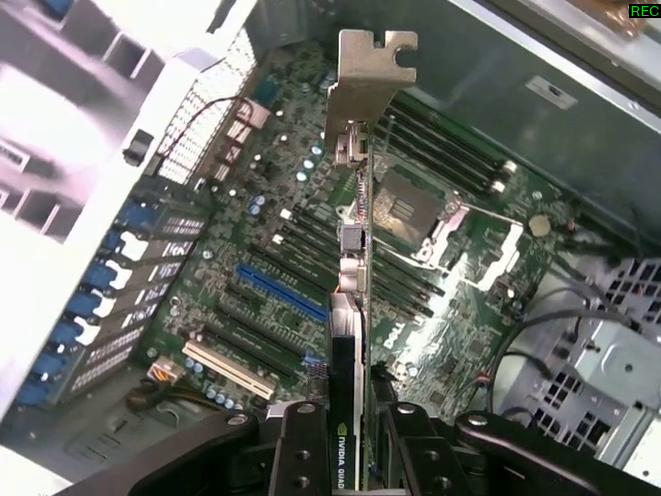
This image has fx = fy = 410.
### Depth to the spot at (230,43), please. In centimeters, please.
22.1 cm

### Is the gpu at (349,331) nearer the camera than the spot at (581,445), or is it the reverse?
The gpu at (349,331)

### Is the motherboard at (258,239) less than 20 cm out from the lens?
No

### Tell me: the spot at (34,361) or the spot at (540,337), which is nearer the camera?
The spot at (34,361)

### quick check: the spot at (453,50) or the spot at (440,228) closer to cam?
The spot at (453,50)

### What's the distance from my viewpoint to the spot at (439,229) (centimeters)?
35.8 cm

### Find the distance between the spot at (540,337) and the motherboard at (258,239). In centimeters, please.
27.8 cm

